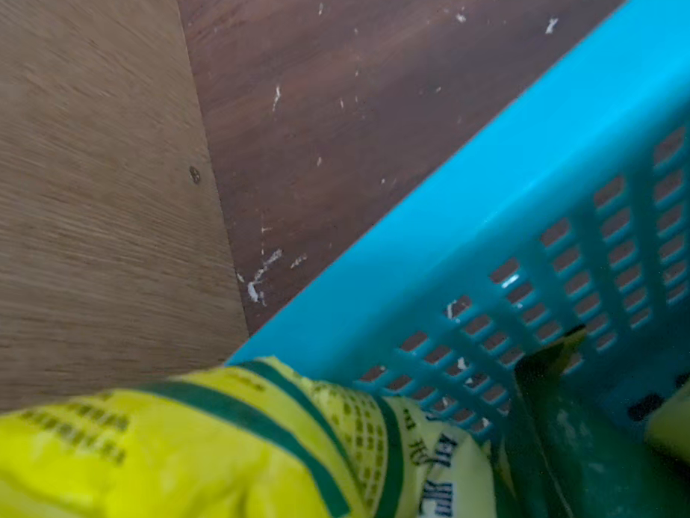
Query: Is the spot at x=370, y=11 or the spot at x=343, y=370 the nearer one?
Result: The spot at x=343, y=370
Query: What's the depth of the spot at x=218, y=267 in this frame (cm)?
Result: 21.1cm
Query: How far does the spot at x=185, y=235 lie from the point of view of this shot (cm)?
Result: 19.8cm
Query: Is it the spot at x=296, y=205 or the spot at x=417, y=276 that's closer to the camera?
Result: The spot at x=417, y=276
